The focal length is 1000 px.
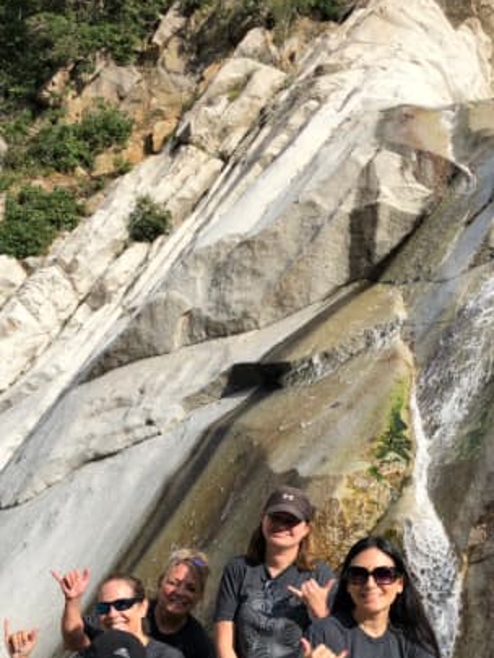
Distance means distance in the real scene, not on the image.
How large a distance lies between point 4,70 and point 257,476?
75.8 ft

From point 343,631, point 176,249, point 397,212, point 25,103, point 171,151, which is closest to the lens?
point 343,631

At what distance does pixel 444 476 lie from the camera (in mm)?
9162

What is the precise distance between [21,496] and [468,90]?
12.7 metres

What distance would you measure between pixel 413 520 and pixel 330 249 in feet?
19.9

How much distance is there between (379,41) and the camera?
21.3 meters

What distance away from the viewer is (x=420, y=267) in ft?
43.5

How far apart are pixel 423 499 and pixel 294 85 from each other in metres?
14.3

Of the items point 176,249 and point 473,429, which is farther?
point 176,249

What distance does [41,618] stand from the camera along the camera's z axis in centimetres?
1077

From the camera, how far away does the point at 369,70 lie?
19911 millimetres

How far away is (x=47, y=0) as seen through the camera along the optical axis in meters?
30.3

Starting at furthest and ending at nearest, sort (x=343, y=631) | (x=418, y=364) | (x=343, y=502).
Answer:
1. (x=418, y=364)
2. (x=343, y=502)
3. (x=343, y=631)

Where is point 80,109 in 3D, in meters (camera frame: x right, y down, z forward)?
(-4.53, -5.90, 27.77)

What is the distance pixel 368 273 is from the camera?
45.7ft

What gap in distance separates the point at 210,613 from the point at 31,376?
8986mm

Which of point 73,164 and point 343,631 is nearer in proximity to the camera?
point 343,631

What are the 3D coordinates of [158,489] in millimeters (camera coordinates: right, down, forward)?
(-999, 1814, 11102)

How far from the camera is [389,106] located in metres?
17.6

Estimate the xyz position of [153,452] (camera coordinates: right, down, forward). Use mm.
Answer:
(-1145, 1515, 12106)

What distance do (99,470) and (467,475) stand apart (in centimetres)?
522

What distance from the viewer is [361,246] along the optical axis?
14.1 metres
